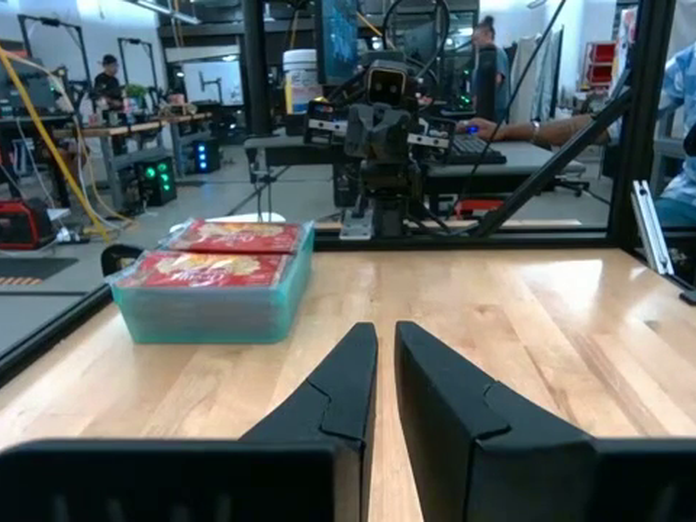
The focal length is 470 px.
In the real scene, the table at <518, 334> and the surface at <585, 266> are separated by 24.0 centimetres, point to point.
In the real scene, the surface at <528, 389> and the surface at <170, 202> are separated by 458.2 centimetres, point to point.
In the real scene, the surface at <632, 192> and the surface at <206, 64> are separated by 472.2 centimetres, point to point.
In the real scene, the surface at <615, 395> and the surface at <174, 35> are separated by 506.7 centimetres, point to point.
